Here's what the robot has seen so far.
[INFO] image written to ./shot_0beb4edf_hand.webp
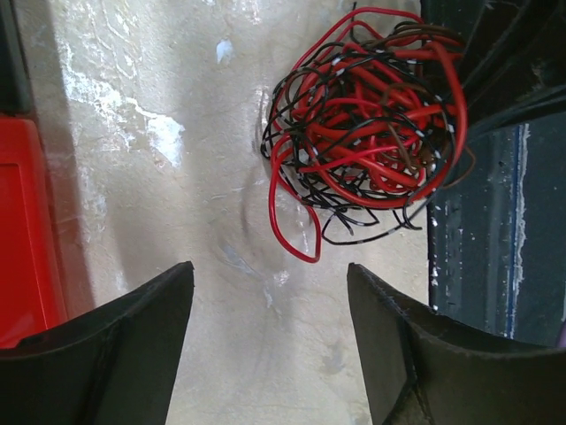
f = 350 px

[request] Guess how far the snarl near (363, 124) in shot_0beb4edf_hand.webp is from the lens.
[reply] It's roughly 128 mm from the lens.
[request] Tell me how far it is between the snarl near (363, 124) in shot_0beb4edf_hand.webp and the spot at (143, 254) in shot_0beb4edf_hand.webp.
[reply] Straight line: 118 mm.
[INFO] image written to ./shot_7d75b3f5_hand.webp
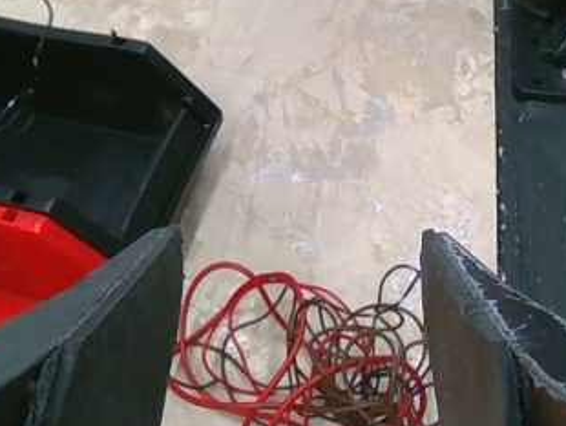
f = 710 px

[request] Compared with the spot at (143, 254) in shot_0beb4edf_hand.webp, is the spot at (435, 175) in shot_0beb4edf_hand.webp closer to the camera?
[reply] Yes.
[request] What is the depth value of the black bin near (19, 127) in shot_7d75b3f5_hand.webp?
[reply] I'd estimate 474 mm.
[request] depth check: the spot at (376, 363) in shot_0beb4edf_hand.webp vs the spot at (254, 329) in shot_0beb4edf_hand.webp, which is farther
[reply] The spot at (254, 329) in shot_0beb4edf_hand.webp is the more distant one.
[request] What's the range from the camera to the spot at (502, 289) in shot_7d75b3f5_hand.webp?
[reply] Around 108 mm.
